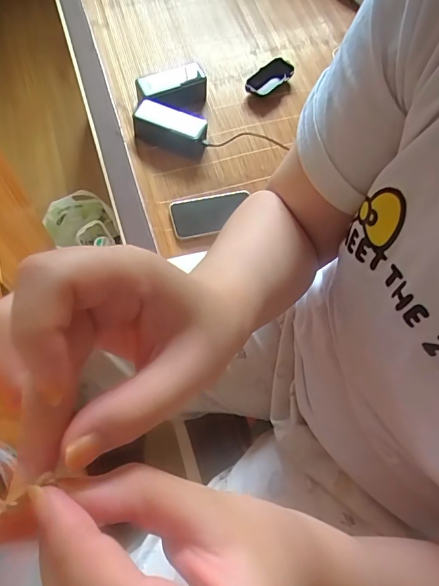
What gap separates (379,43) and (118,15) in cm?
83.1

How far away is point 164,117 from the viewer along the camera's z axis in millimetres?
777

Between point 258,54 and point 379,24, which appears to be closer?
point 379,24

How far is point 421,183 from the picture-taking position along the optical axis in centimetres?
26.6

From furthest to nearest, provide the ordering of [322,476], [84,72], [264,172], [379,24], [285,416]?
[84,72] → [264,172] → [285,416] → [322,476] → [379,24]

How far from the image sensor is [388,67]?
0.865 feet

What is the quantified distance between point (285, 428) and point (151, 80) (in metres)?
0.67

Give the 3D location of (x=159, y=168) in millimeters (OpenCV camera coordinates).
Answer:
(-108, -223, 774)

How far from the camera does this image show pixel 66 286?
0.14 meters

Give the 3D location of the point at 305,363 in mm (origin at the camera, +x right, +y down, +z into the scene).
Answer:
(91, 74, 454)

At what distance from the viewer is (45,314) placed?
0.452ft

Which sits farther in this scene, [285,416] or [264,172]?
[264,172]

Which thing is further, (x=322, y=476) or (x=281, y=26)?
(x=281, y=26)

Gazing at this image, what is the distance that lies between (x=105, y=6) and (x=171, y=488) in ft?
3.37

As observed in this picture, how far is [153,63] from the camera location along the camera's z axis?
34.90 inches

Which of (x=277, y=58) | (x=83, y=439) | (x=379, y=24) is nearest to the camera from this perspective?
(x=83, y=439)

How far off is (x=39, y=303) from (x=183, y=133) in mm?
715

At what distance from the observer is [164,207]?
739 millimetres

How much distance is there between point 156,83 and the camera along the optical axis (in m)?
0.80

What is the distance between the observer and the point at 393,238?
0.965ft

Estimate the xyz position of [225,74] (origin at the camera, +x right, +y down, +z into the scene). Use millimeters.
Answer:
(11, -440, 866)

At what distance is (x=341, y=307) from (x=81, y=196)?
0.79 meters

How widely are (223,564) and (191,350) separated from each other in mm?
77
